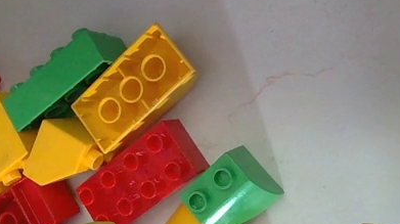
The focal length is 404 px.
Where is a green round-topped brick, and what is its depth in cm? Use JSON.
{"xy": [232, 189], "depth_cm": 17.5}
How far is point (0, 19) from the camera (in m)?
0.248
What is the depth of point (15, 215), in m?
0.218
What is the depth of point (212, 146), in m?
0.208
